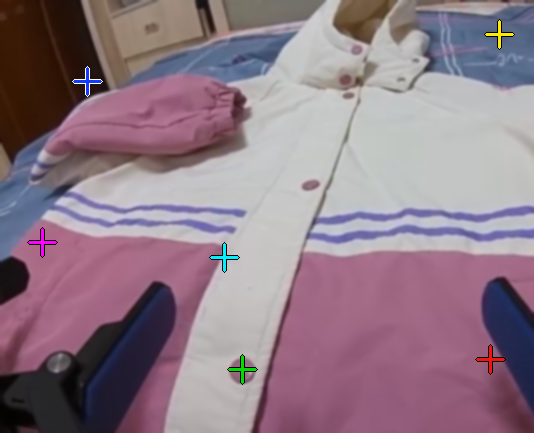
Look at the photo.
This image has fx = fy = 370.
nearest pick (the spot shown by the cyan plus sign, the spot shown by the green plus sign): The spot shown by the green plus sign.
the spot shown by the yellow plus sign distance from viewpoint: 0.572 m.
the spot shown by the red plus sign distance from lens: 0.146 m.
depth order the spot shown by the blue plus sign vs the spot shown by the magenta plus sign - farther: The spot shown by the blue plus sign.
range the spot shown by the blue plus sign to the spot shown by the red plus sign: 2.550 m.
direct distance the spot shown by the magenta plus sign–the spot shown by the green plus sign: 0.248 m.
